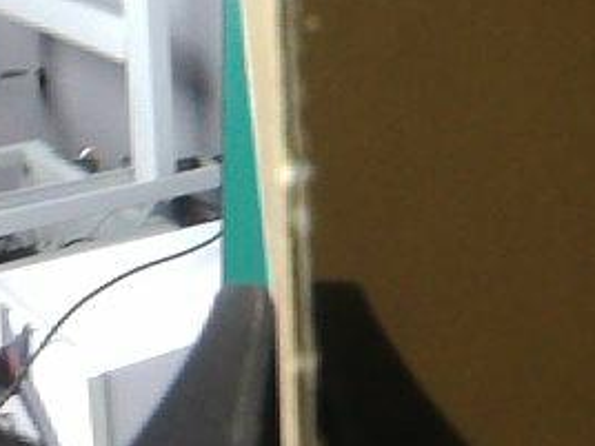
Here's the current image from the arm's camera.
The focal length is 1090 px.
Depth to the point at <260, 351>, please. (Unit: centimeters) Return JSON.
=> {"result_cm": 10.1}
Which is more close to camera, the point at <1, 63> or the point at <400, 320>? Return JSON.
=> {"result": "point at <400, 320>"}
Give the depth of the point at <41, 132> relative to the camera. (Unit: centimeters) Return JSON.
=> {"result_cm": 267.1}
I want to know how far the point at <198, 424> is from the camera. (Unit: centimeters) Return JSON.
=> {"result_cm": 9.0}
